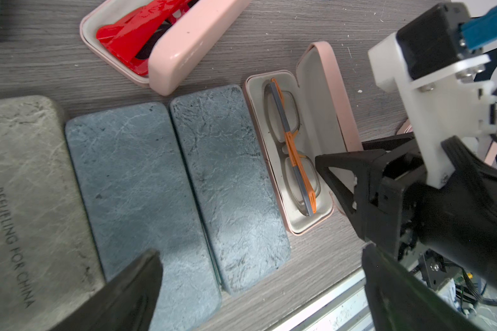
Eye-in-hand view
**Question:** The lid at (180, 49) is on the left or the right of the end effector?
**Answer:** Left.

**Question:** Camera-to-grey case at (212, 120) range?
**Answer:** 0.181 metres.

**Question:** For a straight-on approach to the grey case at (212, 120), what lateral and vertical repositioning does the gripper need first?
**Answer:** 0.039 metres left, 0.021 metres up.

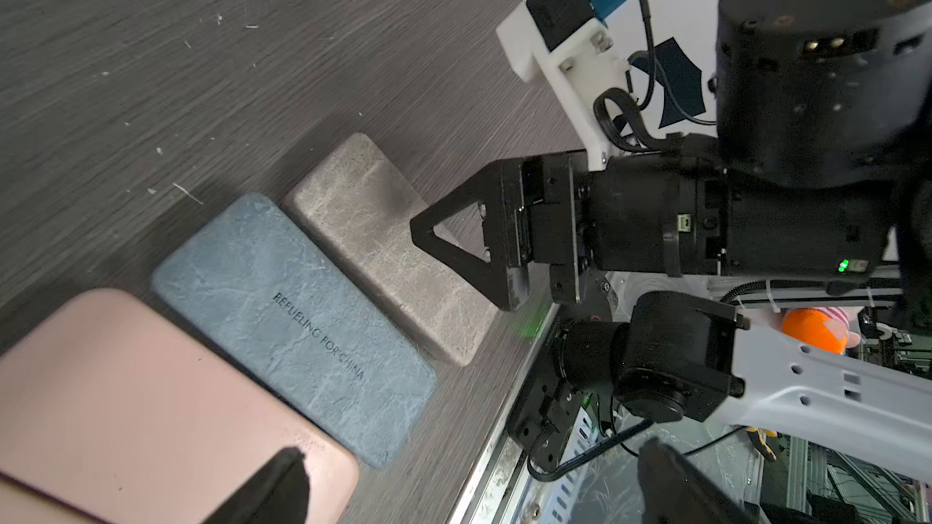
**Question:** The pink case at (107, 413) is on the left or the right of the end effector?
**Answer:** Left.

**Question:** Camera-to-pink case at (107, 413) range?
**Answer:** 0.164 metres.

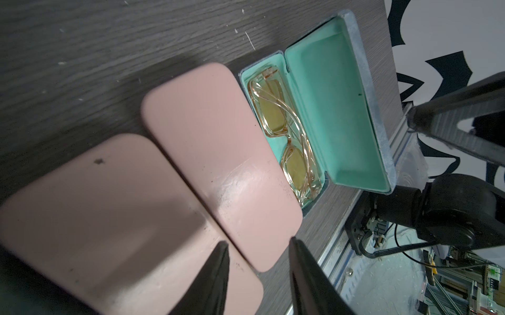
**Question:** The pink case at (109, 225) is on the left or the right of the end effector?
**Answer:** Left.

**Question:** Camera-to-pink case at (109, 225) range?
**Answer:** 0.088 metres.

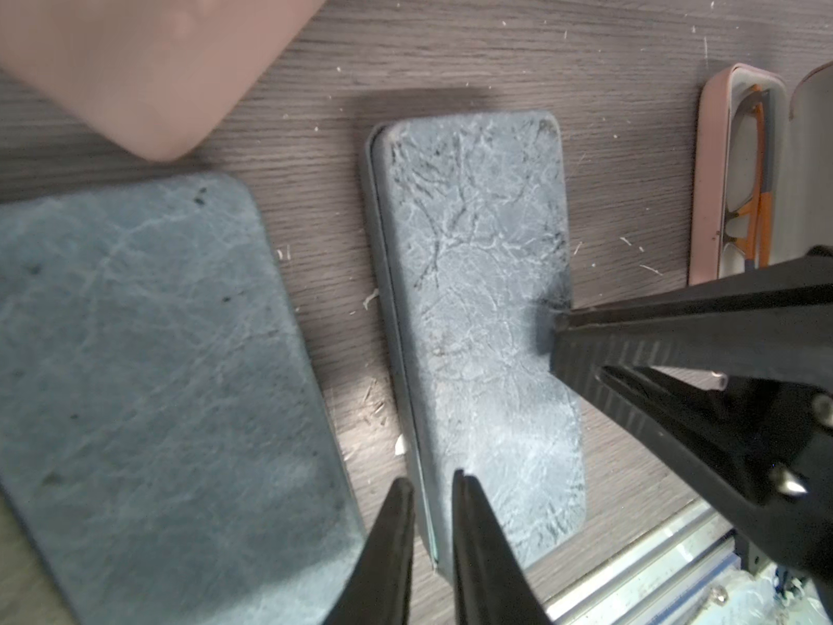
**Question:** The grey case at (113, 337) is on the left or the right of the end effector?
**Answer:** Left.

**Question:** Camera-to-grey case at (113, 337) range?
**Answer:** 0.074 metres.

